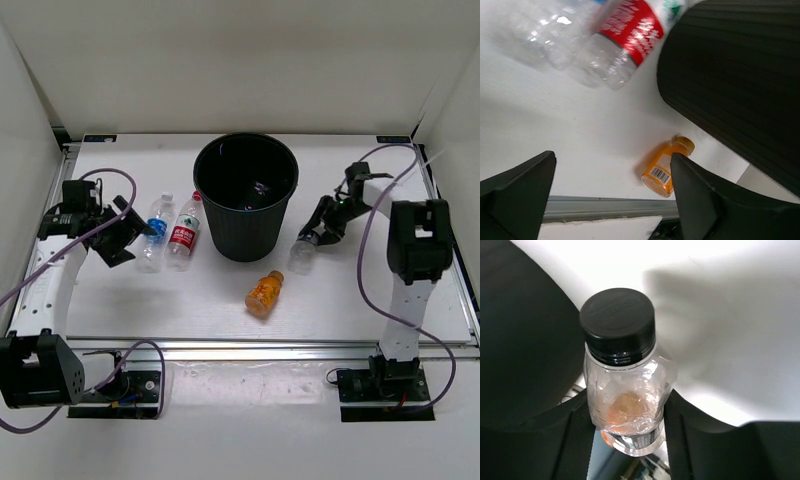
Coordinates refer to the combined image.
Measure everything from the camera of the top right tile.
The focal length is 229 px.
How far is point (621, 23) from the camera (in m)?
0.232
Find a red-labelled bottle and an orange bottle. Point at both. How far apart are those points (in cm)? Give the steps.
Red-labelled bottle: pixel (624, 38), depth ≈ 23.2 cm
Orange bottle: pixel (665, 167), depth ≈ 41.2 cm
Gap in the image plane ≈ 17.6 cm
Depth gap = 41.2 - 23.2 = 18.0 cm
Straight-line distance = sqrt(gap in the image plane^2 + depth gap^2) = sqrt(17.6^2 + 18.0^2) = 25.2 cm
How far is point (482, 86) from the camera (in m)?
0.233
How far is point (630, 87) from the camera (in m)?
0.339
